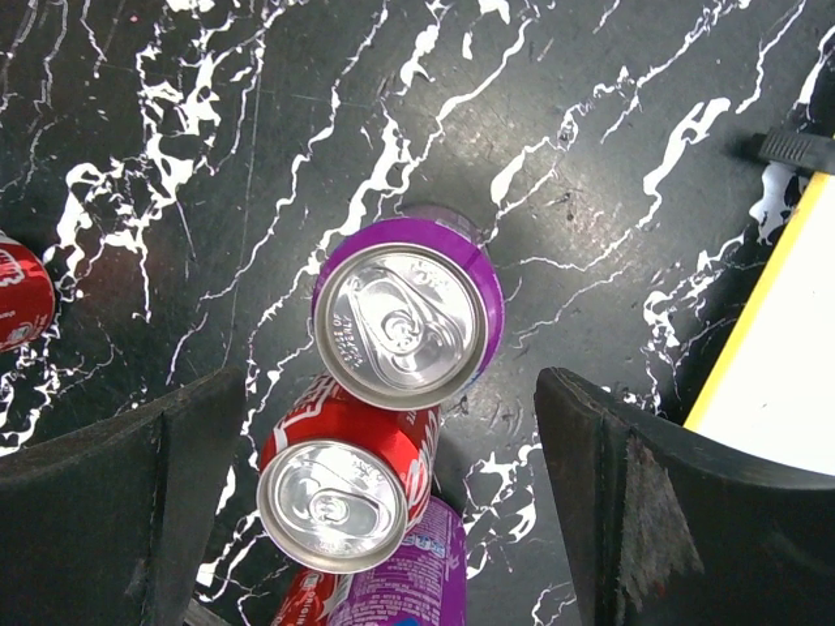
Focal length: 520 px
(1) What direction, left or right, puts the gripper in line with the red can located at (342, 489)?
Solution: left
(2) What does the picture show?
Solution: Red and purple drink cans sit on a black surface with white marble-like veins, seen between two dark gripper fingers, with a white object with a yellow edge on the right.
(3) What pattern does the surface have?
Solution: It has jagged white veins on black, like marble.
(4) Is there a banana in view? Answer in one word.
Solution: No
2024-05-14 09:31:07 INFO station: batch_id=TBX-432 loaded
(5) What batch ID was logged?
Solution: The logged batch ID is TBX-432.
